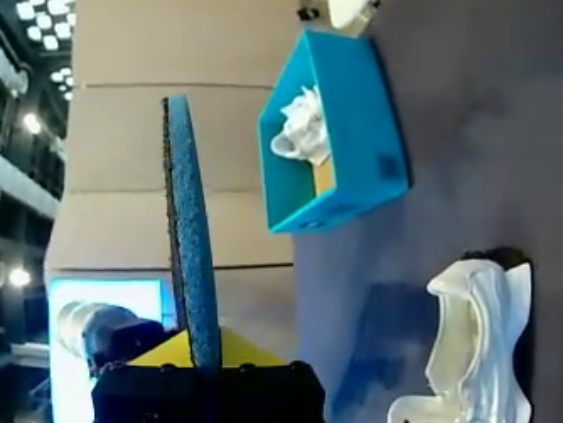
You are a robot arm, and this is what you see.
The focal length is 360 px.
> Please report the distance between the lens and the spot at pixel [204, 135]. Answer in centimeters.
248.3 cm
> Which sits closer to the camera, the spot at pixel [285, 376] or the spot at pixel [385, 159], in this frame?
the spot at pixel [285, 376]
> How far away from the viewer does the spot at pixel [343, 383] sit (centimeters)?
75.2 cm
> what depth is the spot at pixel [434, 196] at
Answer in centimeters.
50.3 cm
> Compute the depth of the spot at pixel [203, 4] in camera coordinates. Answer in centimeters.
241.3 cm
